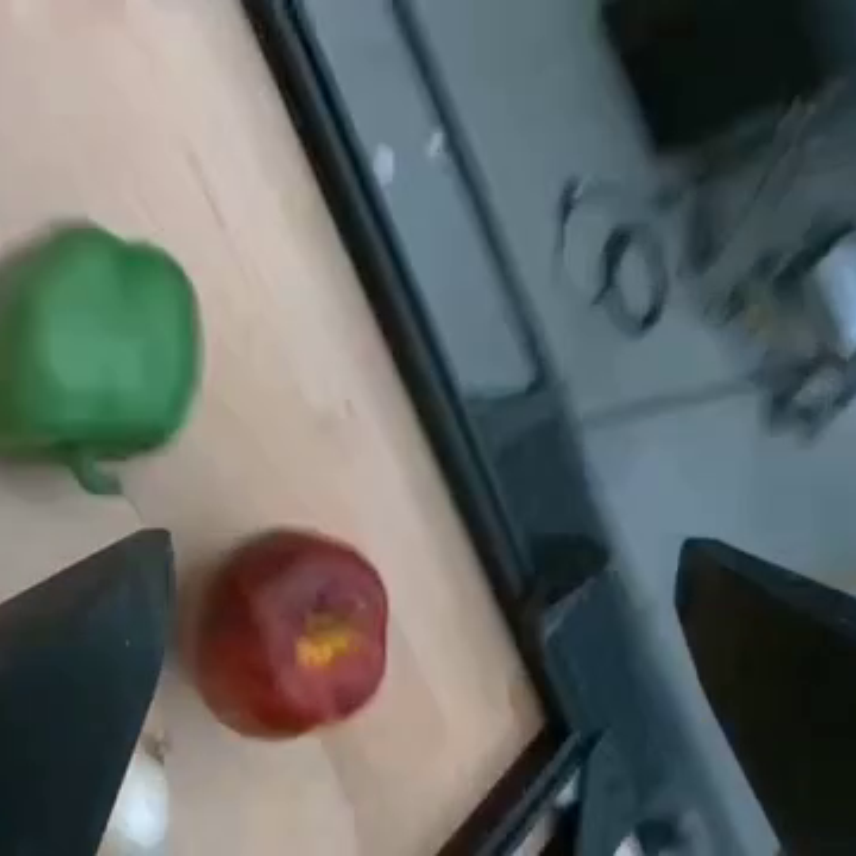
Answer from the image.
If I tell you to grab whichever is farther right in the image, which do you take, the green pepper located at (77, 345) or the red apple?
The red apple
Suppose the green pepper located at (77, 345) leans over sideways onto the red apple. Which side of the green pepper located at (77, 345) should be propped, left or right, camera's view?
Right
